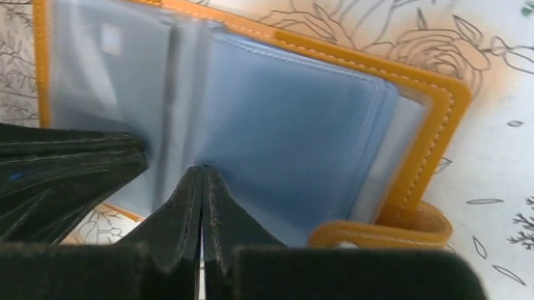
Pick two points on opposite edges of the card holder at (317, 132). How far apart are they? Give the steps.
True size: about 15.9 cm
Edge pixels: (38, 75), (428, 177)
Size in the image = sqrt((428 - 38)^2 + (177 - 75)^2) = 403 px
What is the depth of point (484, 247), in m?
0.127
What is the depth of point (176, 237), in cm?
8.4
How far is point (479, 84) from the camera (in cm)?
11.2
